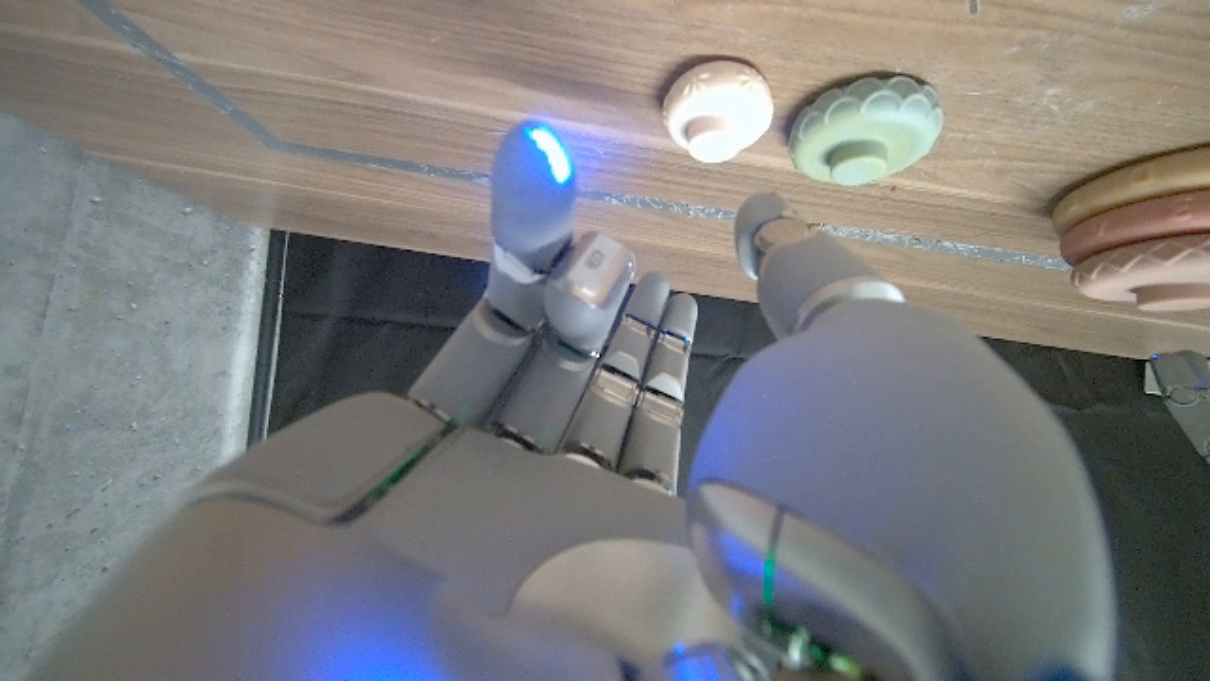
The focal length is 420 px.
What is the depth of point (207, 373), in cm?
53.1
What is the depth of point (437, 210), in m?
0.400
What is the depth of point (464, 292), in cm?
59.3
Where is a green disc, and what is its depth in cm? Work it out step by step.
Location: (864, 129)
Endpoints: (847, 83), (883, 178)
Span in pixels = √((883 − 847)² + (178 − 83)²) = 102 px
Actual span ≈ 4.8 cm
Depth = focal length × actual span / span in pixels = 420 × 4.8 / 102 = 19.8 cm
